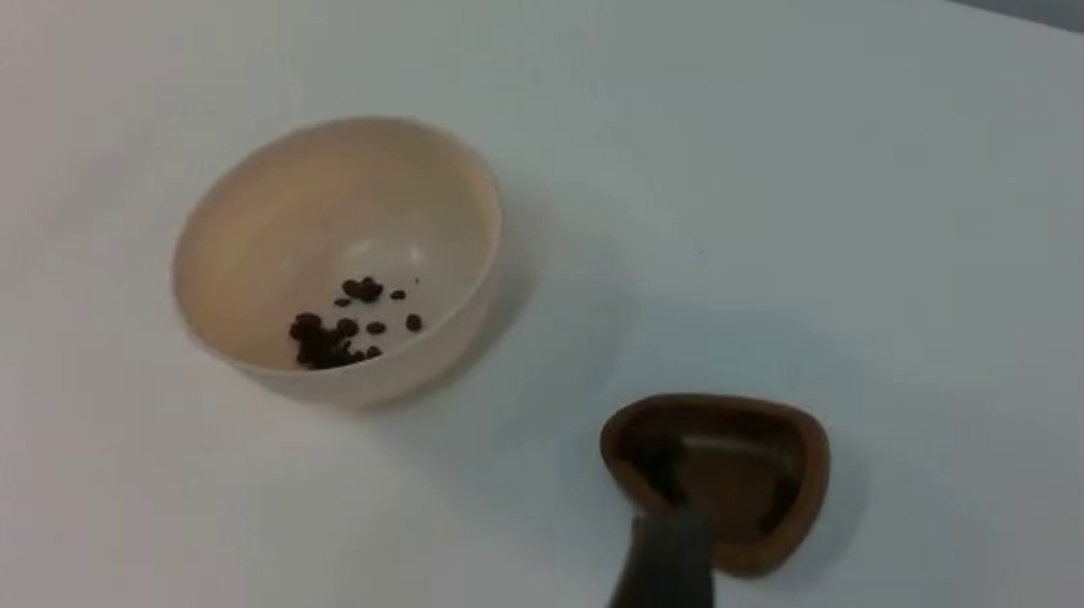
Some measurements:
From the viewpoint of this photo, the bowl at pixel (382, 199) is 57.2cm away.
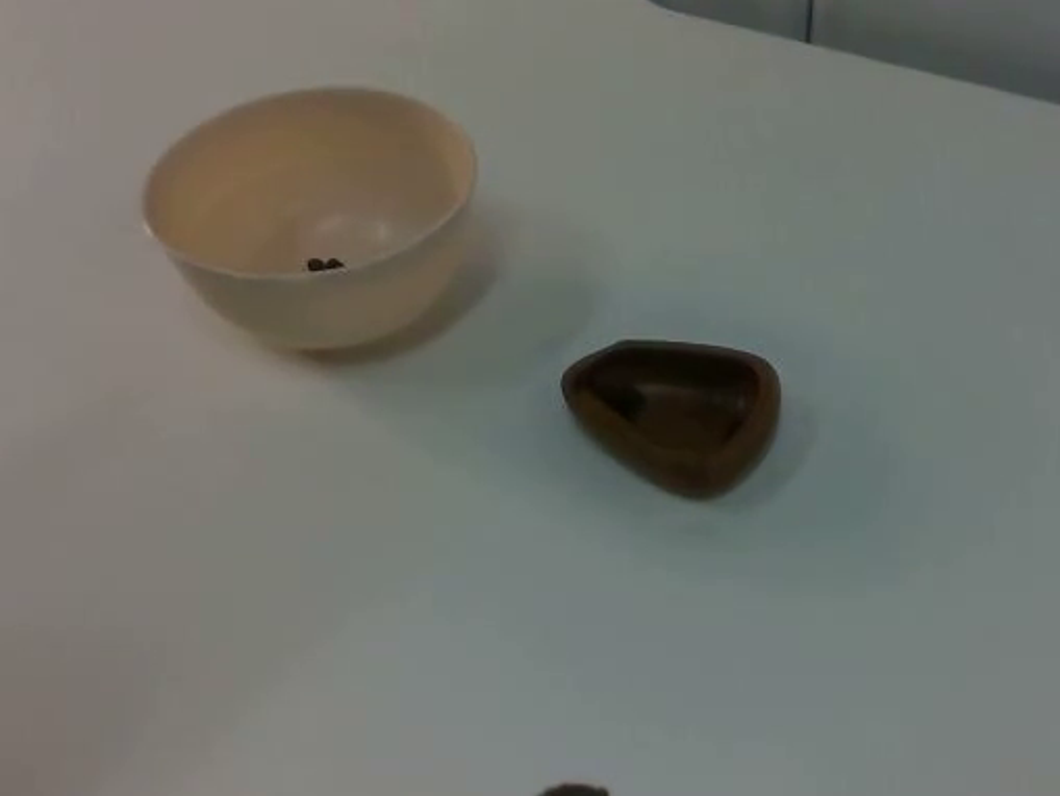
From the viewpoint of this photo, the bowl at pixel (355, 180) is 62.4cm away.
